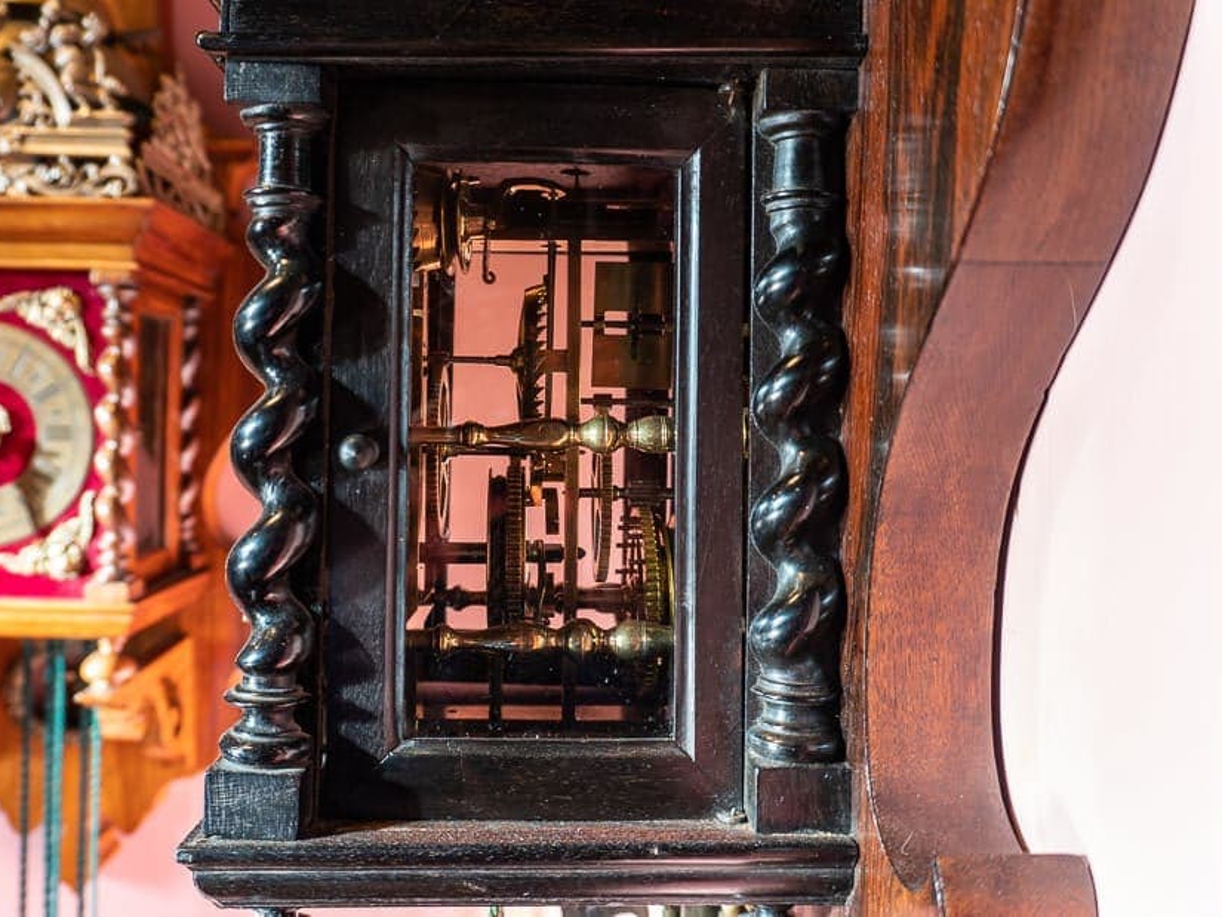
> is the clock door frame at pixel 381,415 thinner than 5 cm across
no
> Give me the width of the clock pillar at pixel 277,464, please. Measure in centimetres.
approx. 2.5 cm
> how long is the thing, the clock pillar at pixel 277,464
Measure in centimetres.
approx. 22.0 cm
